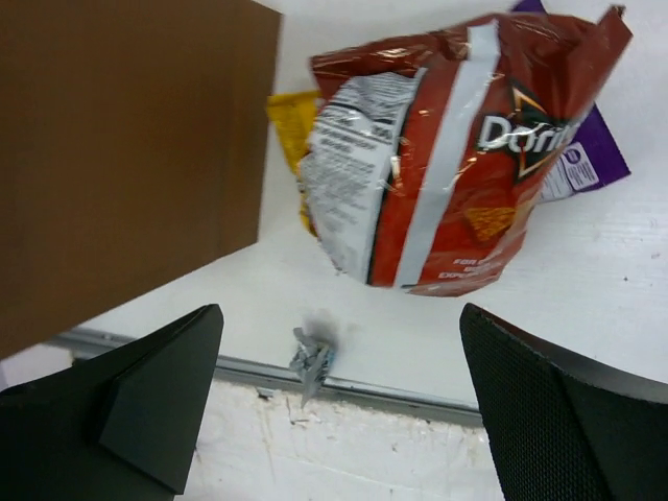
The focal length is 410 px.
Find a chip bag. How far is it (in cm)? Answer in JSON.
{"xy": [444, 125], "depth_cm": 19.4}
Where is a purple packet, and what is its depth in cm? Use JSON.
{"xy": [590, 164], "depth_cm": 26.3}
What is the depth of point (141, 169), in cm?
25.6
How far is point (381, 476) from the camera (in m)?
0.433
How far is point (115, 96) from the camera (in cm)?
22.1
